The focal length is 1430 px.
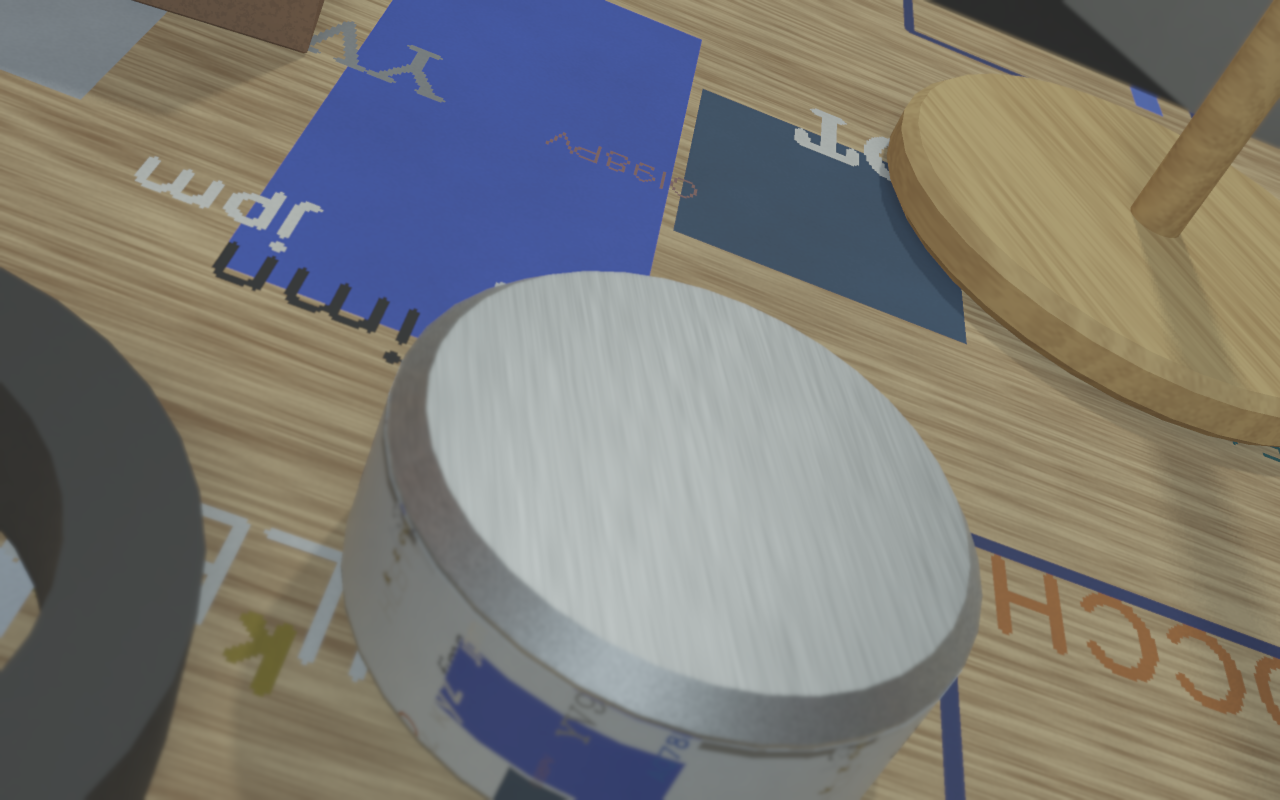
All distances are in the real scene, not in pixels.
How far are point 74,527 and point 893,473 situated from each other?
0.354ft

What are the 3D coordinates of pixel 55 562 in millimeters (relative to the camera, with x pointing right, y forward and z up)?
(-68, 166, -19)

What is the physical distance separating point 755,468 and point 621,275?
0.133 feet

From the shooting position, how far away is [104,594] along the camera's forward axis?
0.507 ft

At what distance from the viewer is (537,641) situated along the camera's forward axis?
0.526 feet

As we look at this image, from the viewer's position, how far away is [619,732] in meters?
0.162

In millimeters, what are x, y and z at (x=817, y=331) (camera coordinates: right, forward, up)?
(36, 289, 14)

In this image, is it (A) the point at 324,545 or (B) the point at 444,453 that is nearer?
(B) the point at 444,453

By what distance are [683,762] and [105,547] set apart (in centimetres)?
6.9

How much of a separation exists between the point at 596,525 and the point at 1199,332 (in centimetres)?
19.6

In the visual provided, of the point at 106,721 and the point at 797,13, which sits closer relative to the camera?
the point at 106,721

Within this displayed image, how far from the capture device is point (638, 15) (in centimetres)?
37.0

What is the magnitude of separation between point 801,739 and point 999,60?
32.2cm

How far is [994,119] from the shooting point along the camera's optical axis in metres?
0.366

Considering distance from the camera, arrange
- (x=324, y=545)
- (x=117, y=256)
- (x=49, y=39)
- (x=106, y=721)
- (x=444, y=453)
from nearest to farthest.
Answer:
(x=106, y=721)
(x=444, y=453)
(x=324, y=545)
(x=117, y=256)
(x=49, y=39)

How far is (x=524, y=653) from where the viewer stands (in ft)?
0.527

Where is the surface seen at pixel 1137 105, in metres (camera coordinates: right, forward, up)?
(0.157, 0.452, 0.093)

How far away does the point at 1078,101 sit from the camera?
0.396 meters

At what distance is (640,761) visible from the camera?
0.164 meters

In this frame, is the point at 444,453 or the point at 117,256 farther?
the point at 117,256

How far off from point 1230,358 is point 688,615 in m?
0.194

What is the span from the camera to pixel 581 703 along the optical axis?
16.1cm

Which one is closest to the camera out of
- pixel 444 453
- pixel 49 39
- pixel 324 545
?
pixel 444 453
